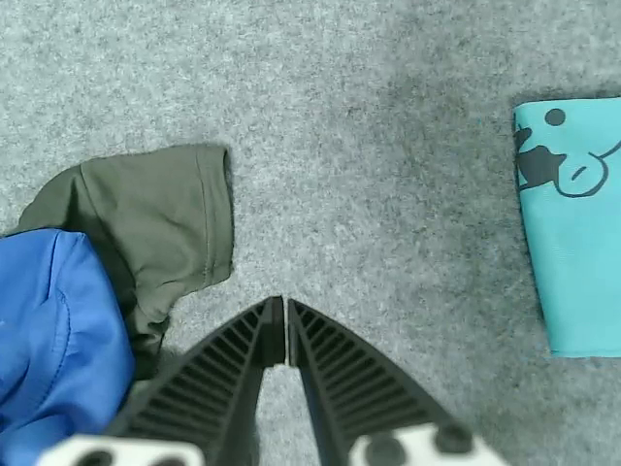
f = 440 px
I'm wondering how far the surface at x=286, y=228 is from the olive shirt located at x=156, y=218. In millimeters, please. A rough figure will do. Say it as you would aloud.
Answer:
seventy-nine millimetres
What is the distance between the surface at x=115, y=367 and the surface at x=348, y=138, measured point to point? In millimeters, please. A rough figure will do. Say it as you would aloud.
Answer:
one hundred eighty-four millimetres
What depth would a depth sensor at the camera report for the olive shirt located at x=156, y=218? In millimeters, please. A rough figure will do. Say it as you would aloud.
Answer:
two hundred sixty-eight millimetres
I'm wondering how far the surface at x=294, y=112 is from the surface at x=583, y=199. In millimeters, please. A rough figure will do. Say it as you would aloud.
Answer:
one hundred sixty-nine millimetres
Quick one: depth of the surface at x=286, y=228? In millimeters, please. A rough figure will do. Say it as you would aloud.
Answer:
two hundred sixty-six millimetres
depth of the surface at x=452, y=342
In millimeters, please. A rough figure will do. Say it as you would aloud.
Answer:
two hundred sixty-eight millimetres
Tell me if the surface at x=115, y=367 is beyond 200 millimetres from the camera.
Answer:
yes
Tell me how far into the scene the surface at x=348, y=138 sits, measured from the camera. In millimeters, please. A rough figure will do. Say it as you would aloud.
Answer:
two hundred fifty-eight millimetres
